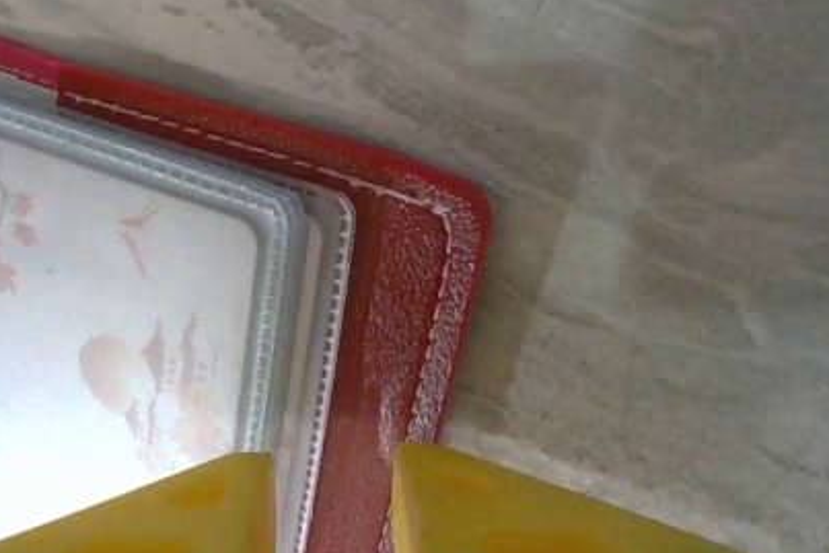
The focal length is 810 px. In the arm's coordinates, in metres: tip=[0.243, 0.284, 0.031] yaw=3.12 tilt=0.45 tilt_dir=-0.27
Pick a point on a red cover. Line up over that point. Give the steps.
Red cover: pixel (420, 216)
Spot straight below the gripper: (375, 424)
Gap right in the image ≈ 0.004 m
Gap up in the image ≈ 0.029 m
Image right, in the arm's axes = (cos(yaw), sin(yaw)) = (cos(3.12), sin(3.12)) = (-1.000, 0.022)
Image up, in the arm's axes = (-sin(yaw), cos(yaw)) = (-0.022, -1.000)
Move = gap right * image right + gap up * image up = 0.004 * (-1.000, 0.022) + 0.029 * (-0.022, -1.000) = (-0.005, -0.029) m
Goal = tip + move = (0.243, 0.284) + (-0.005, -0.029) = (0.238, 0.255) m
Length of the move = sqrt((-0.005)^2 + (-0.029)^2) = 0.029 m
Already lined up (within 0.02 m)? 0.029 >= 0.02, so no
